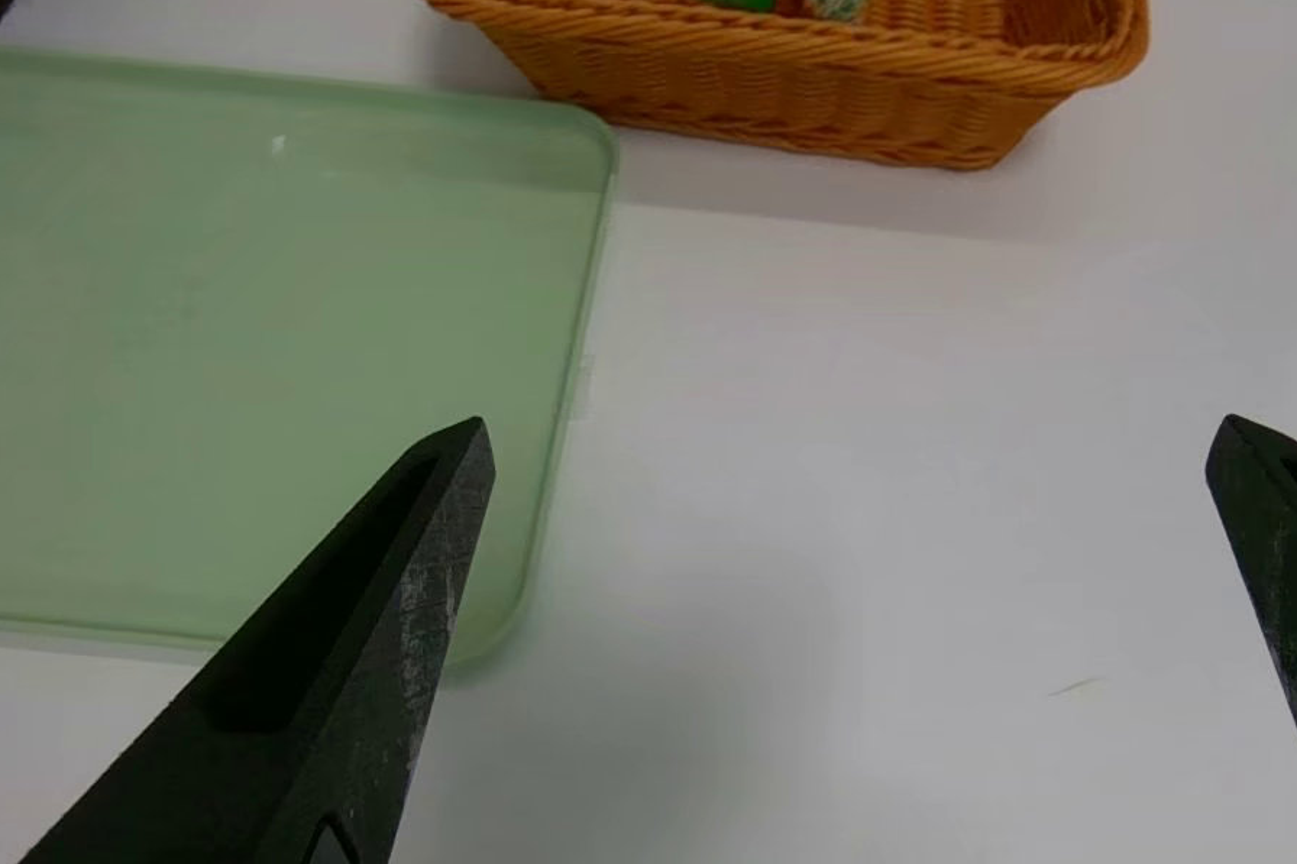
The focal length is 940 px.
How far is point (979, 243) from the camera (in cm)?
42.8
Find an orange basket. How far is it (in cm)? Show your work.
Location: (922, 86)
Edges: (517, 65), (1134, 65)
Size in the image = 1134 - 517 = 617 px
Physical size ≈ 25.3 cm
Distance = focal length × physical size / size in the image = 940 × 25.3 / 617 = 38.5 cm
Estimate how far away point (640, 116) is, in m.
0.439
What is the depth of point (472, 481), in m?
0.113
